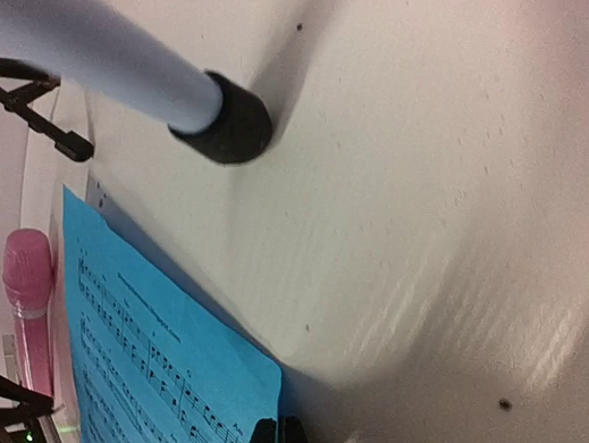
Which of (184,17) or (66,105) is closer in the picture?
(184,17)

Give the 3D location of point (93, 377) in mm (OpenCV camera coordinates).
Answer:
(-126, 97, 209)

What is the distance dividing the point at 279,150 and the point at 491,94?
0.053m

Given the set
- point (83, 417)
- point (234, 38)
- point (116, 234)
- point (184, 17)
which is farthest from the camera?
point (83, 417)

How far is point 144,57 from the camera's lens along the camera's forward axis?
0.176 ft

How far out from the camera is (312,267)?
0.293ft

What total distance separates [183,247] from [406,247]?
82mm

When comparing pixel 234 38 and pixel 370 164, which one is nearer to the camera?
pixel 370 164

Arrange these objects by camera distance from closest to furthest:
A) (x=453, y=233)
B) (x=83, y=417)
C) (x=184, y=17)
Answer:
(x=453, y=233) → (x=184, y=17) → (x=83, y=417)

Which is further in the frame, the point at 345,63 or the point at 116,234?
the point at 116,234

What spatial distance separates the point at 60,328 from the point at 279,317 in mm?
267

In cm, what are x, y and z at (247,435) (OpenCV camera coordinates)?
(-1.4, 6.4, 10.4)

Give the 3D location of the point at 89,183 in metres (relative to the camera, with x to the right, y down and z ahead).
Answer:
(-0.120, -0.023, 0.207)

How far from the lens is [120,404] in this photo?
17.7cm

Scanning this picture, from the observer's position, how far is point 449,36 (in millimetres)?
66

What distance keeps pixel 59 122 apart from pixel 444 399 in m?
0.328

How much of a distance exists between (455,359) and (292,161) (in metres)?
0.058

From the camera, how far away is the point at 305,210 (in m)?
0.091

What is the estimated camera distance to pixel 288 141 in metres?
0.095

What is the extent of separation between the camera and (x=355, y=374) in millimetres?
80

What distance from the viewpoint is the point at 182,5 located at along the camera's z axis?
13.5 centimetres

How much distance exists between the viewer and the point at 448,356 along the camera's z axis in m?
0.066
